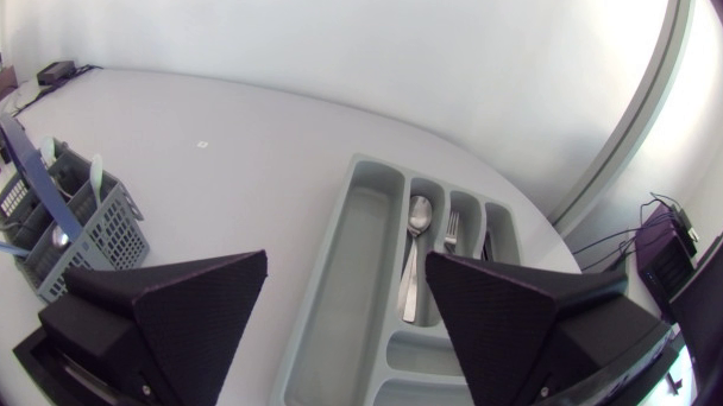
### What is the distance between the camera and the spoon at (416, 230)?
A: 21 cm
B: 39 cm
B

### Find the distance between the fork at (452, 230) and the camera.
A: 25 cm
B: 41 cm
B

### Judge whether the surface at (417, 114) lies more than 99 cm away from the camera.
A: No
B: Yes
A

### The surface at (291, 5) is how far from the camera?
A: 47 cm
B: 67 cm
A

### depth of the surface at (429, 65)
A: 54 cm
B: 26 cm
A

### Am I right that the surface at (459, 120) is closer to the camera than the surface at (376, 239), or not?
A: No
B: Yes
A

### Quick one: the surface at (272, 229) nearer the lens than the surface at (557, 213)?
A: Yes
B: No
A

